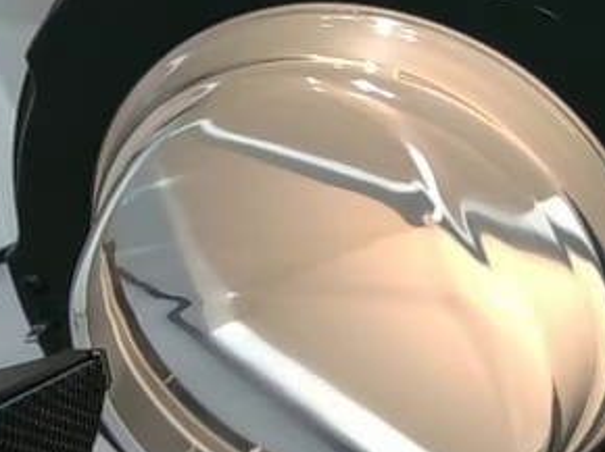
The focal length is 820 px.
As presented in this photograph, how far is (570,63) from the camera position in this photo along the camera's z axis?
13.16 inches

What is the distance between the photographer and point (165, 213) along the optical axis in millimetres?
385

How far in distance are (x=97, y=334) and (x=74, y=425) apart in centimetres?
32.8

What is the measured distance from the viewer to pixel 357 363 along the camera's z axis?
36.0 cm

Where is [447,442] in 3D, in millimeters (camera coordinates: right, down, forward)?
(64, 96, 352)

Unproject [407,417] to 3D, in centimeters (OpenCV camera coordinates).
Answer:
(4.7, 8.5, 35.6)

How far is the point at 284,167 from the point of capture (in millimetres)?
354

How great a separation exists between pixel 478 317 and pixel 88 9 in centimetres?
23.4

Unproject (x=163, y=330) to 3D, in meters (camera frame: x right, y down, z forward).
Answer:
(-0.066, 0.051, 0.399)

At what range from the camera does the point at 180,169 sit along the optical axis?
37.8cm

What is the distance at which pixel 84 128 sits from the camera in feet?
1.441

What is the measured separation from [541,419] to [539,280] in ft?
0.194

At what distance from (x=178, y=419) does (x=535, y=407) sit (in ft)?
0.578

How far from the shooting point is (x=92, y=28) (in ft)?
1.343

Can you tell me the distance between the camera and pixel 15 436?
0.279ft

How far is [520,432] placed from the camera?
33.8cm

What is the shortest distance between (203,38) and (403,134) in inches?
4.35

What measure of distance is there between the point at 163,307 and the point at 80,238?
0.105 meters
